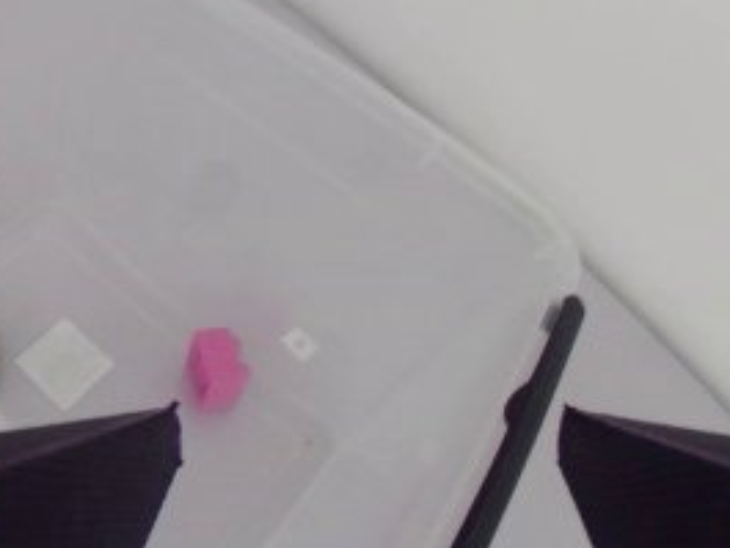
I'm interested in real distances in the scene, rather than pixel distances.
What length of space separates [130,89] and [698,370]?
500 millimetres

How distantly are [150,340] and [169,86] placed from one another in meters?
0.136

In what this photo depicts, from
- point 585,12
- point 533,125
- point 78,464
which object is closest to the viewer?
point 78,464

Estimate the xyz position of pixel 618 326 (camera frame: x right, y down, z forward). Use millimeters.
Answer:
(209, 44, 489)

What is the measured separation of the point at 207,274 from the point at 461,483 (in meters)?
0.236

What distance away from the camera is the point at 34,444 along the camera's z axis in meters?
0.063

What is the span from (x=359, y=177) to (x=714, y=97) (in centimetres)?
31.0

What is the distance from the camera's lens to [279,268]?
1.030ft

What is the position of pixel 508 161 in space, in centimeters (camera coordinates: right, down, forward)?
(12.7, -10.0, 54.1)

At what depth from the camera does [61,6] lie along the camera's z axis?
27.8 cm

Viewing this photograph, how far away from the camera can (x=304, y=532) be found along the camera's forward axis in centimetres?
29.7

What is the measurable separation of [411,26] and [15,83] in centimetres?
36.5

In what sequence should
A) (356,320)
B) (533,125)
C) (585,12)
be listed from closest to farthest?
(356,320) < (585,12) < (533,125)

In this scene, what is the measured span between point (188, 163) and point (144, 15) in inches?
3.13

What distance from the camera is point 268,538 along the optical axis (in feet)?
0.945

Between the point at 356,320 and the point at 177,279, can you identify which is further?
the point at 177,279

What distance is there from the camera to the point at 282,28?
249 mm

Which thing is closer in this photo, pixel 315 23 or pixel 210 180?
pixel 210 180

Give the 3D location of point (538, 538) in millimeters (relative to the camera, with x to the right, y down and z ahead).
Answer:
(103, 159, 342)

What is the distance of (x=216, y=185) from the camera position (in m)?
0.306

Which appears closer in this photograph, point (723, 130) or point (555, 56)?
point (723, 130)

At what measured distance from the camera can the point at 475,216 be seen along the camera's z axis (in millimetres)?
249

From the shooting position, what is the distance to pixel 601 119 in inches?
18.48
